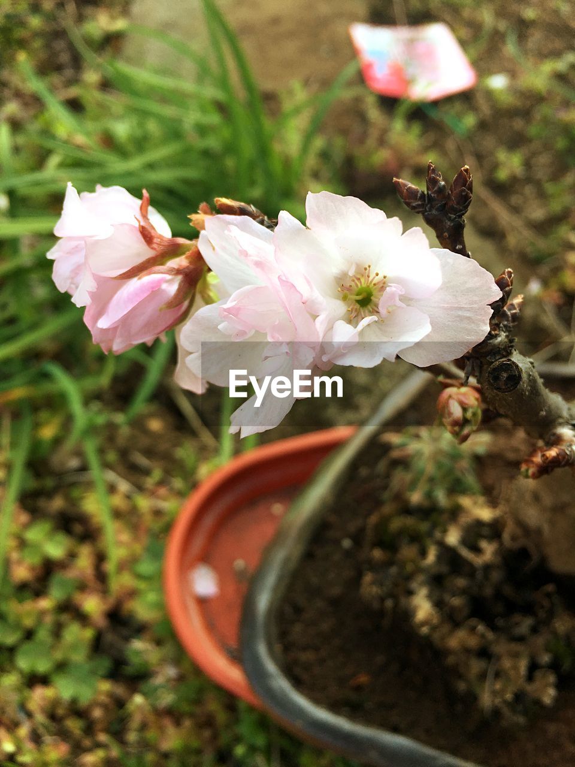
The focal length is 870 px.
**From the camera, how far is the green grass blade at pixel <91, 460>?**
35 cm

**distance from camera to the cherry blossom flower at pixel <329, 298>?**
17 cm

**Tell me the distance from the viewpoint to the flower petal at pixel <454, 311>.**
16 cm

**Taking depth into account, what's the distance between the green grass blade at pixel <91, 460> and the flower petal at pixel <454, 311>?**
22 cm

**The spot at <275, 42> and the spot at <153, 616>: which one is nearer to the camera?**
the spot at <153, 616>

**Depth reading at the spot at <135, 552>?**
37 cm

